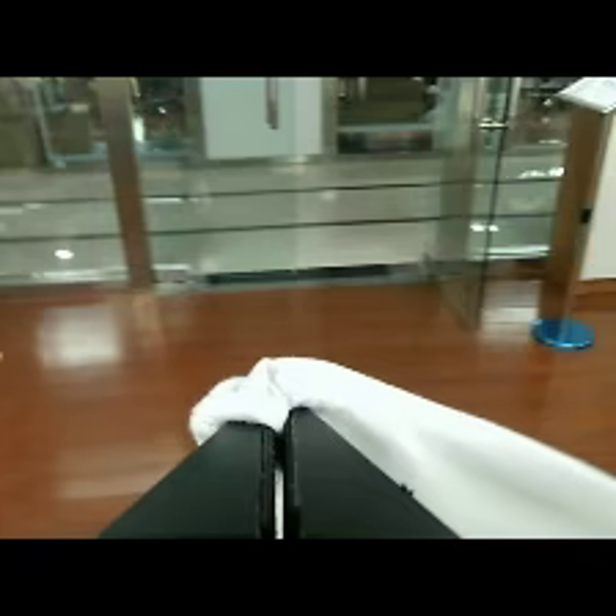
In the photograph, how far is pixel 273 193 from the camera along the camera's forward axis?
0.821 meters
